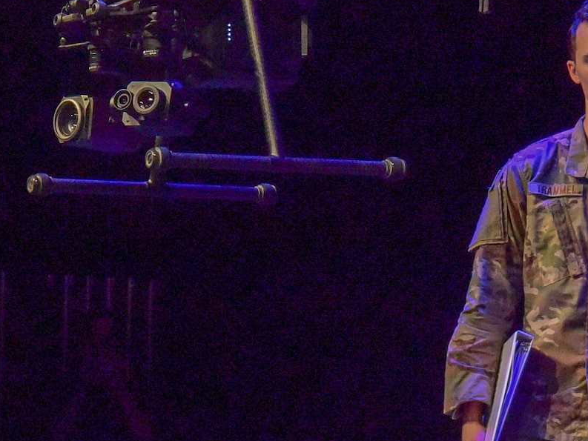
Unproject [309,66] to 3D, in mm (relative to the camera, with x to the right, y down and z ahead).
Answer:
(50, -495, 11286)

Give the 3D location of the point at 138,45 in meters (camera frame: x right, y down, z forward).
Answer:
(-0.27, -0.30, 6.12)

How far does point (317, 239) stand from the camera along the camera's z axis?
1133 cm

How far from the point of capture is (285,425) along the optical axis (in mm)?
11152

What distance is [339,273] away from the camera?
11251mm

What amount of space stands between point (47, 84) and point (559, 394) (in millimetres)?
4754

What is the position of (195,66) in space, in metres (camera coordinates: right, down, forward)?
(-0.17, -0.27, 6.07)

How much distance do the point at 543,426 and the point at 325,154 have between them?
15.7 feet

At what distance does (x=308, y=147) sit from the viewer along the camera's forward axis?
11217 mm

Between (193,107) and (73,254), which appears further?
(73,254)

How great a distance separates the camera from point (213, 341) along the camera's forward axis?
11197 millimetres

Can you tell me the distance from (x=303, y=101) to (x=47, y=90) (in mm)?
854

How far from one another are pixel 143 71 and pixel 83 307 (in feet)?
16.2

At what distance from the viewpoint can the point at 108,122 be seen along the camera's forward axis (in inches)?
240

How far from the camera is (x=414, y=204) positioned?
11.2m

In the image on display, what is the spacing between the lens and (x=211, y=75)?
6083mm

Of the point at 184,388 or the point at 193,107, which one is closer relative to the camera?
the point at 193,107

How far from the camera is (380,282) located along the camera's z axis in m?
11.2

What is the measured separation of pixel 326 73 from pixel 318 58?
0.07 meters

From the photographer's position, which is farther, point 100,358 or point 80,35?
point 100,358

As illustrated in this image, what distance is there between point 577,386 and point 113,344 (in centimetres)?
479
